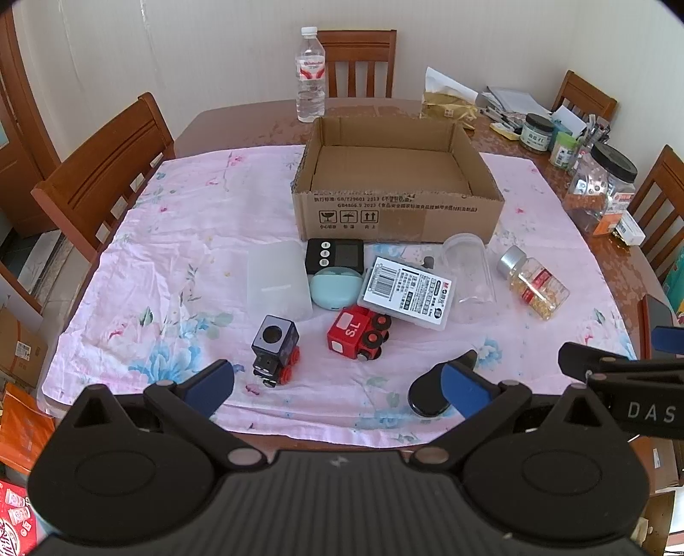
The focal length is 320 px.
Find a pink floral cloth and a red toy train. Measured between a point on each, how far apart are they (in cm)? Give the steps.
Pink floral cloth: at (162, 309), depth ≈ 33.5 cm
Red toy train: at (357, 335), depth ≈ 28.8 cm
Difference across the image ≈ 22.6 cm
Depth difference = 33.5 - 28.8 = 4.7 cm
Distance = sqrt(difference across the image^2 + depth difference^2) = sqrt(22.6^2 + 4.7^2) = 23.1 cm
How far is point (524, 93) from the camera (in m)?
1.164
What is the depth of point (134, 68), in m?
1.028
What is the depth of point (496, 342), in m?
0.308
